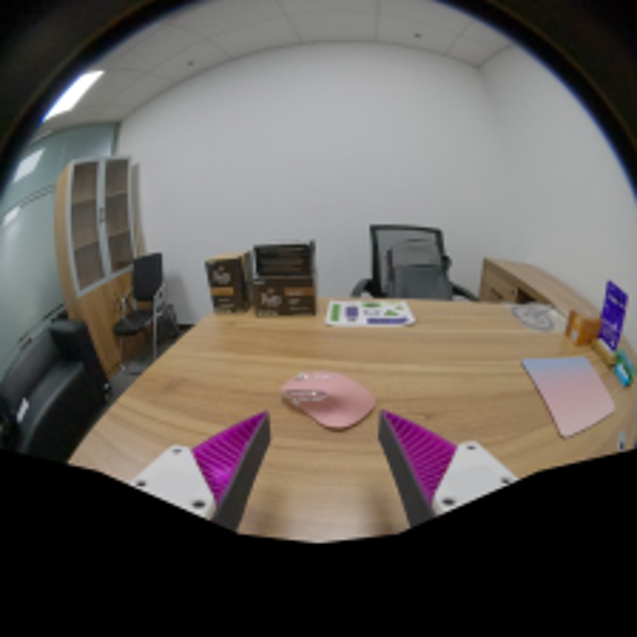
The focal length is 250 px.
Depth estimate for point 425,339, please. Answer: 42.5 centimeters
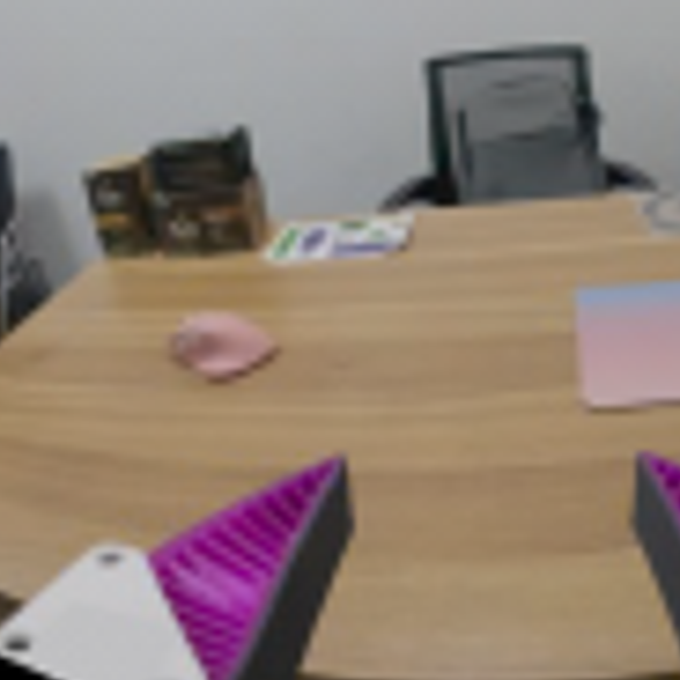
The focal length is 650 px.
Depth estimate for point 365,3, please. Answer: 188.3 centimeters
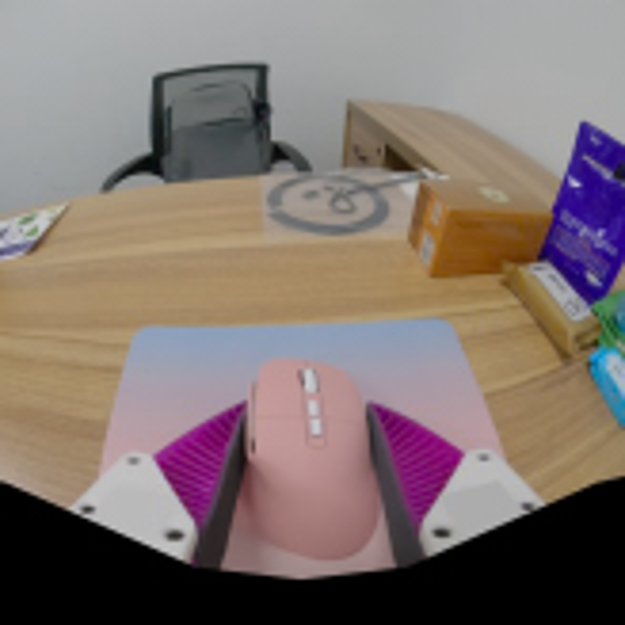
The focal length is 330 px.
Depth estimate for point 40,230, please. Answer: 36.0 centimeters
